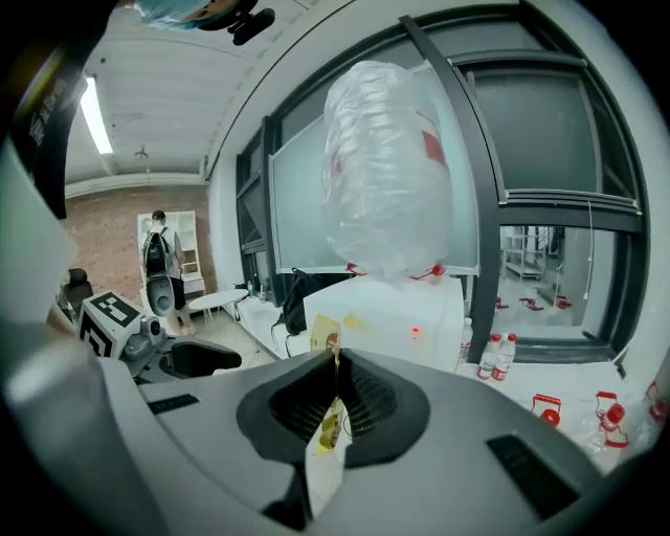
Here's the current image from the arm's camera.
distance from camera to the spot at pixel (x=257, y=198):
187.2 centimetres
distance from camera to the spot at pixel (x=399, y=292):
27.6 centimetres
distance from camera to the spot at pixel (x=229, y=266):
220.6 centimetres
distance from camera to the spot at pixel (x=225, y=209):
207.0 centimetres
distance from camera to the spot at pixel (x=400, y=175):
20.8 centimetres
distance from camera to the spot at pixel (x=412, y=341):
20.2 centimetres
